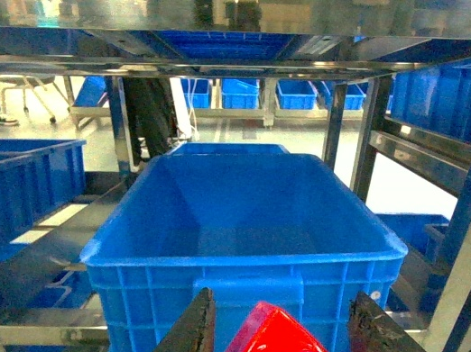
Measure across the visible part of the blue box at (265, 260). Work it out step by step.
True size ≈ 31.2 cm
Opposite edges: (88, 272), (406, 251)
Size in the image = sqrt((406 - 88)^2 + (272 - 251)^2) = 319 px
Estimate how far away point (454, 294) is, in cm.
48.1
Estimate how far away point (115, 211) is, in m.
0.462
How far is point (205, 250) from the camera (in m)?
0.701
